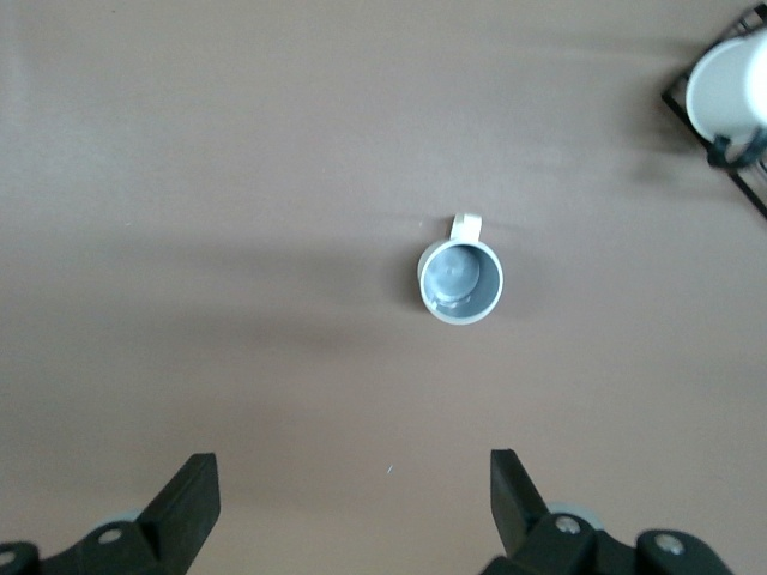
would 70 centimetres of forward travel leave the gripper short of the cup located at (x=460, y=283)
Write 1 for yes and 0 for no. 0
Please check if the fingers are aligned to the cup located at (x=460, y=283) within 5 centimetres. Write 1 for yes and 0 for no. 0
